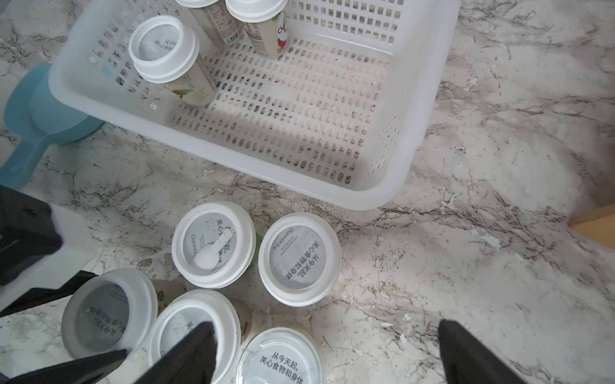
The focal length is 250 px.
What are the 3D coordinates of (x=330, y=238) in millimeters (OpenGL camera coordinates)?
(20, -36, -205)

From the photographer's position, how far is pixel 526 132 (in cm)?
28.3

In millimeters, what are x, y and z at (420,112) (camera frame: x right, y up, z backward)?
(92, 59, -198)

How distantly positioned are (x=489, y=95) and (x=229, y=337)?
1.236ft

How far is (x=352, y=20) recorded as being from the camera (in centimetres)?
32.0

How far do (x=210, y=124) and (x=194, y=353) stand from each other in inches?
11.62

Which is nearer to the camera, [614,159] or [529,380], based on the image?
[529,380]

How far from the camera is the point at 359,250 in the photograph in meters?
0.272

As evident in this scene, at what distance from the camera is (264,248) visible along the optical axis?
20.7 centimetres

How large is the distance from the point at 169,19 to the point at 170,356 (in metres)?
0.308

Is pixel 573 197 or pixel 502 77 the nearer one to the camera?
pixel 573 197

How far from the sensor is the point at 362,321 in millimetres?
253

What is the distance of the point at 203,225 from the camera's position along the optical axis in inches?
8.84

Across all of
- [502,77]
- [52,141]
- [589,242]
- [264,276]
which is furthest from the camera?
[52,141]

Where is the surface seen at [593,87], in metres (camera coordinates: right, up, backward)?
(0.350, 0.119, -0.287)

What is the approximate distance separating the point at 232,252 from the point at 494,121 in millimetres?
327

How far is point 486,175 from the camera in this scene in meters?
0.276

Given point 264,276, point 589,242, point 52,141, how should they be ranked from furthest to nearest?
point 52,141, point 589,242, point 264,276

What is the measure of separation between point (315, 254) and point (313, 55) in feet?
0.860

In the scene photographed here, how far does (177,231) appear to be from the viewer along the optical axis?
0.221 m

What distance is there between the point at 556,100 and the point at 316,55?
0.304m

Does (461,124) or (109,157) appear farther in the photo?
(109,157)

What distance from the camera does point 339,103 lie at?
0.321 m
